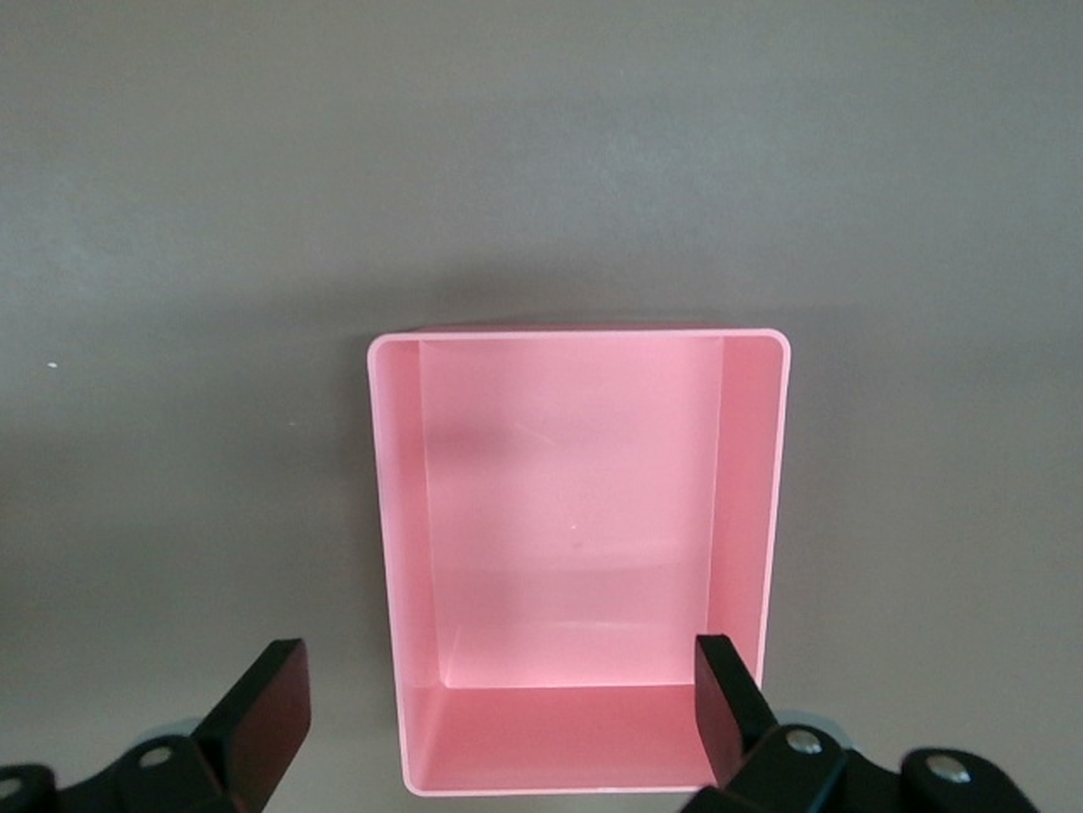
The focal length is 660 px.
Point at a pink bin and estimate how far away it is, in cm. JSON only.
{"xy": [581, 478], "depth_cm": 49.6}
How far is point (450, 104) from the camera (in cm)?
43.0
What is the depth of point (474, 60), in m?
0.424
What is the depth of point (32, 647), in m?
0.524
